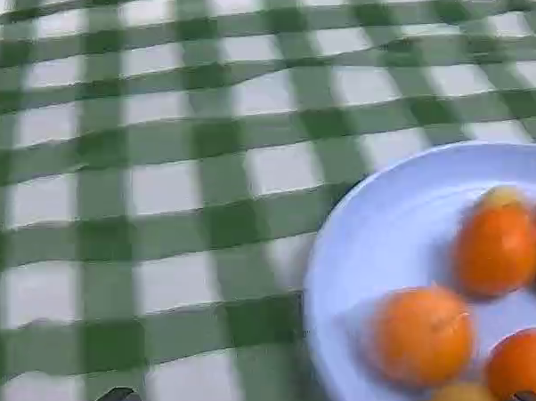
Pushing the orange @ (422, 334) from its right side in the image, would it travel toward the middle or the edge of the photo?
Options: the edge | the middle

the middle

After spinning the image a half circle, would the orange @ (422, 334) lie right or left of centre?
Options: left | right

left

